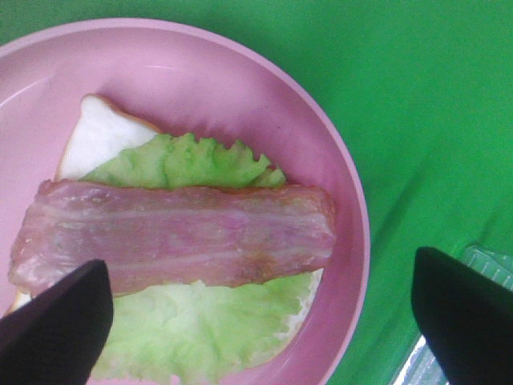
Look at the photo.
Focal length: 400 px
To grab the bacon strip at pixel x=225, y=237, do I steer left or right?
Left
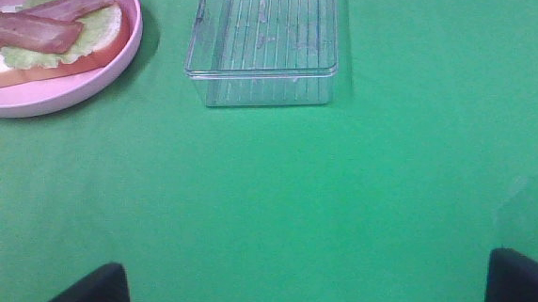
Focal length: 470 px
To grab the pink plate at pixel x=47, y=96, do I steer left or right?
Left
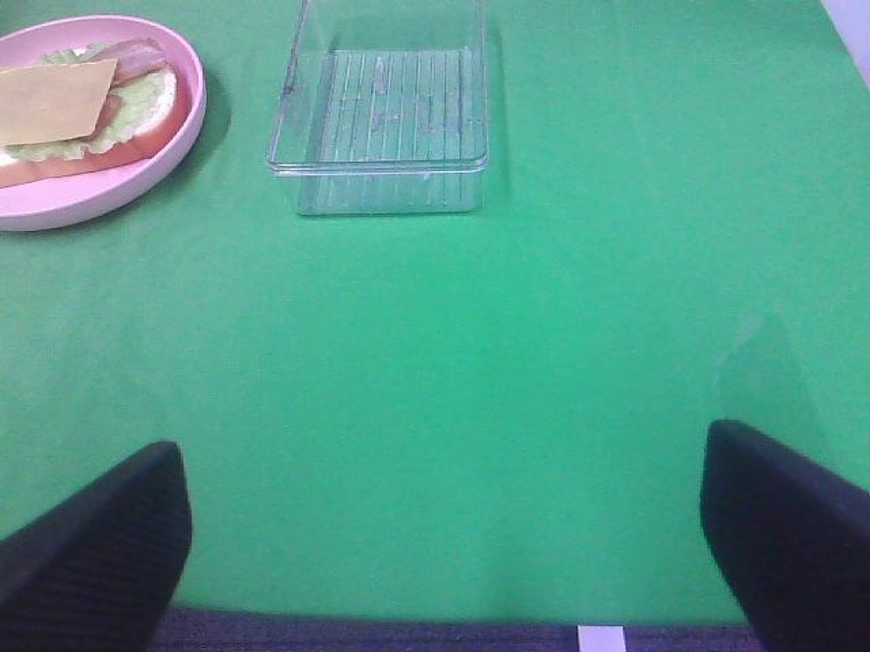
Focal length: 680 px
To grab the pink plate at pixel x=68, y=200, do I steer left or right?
Left
